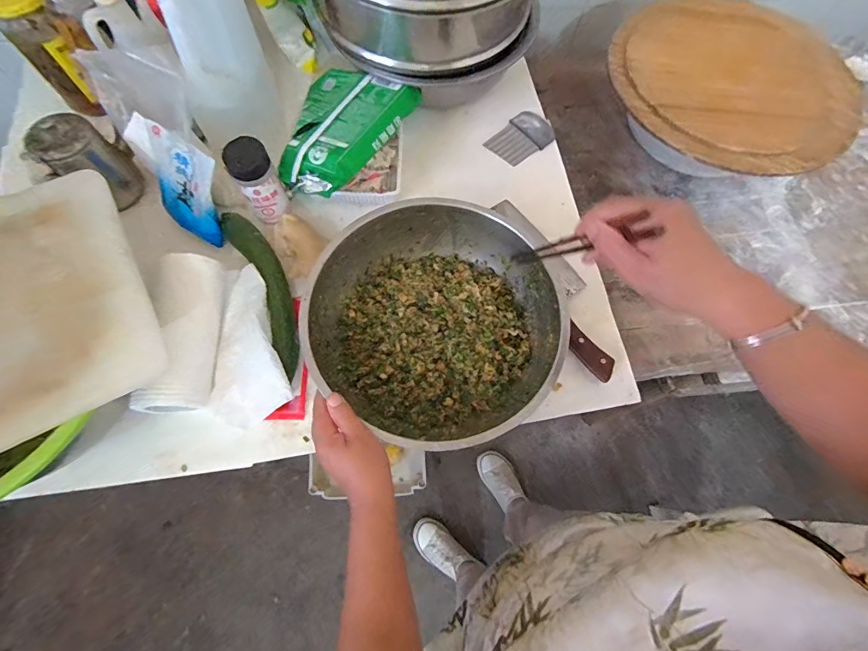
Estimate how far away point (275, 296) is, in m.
0.554
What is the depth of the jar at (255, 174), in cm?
58.6
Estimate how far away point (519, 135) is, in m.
0.704
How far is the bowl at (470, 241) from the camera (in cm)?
52.6
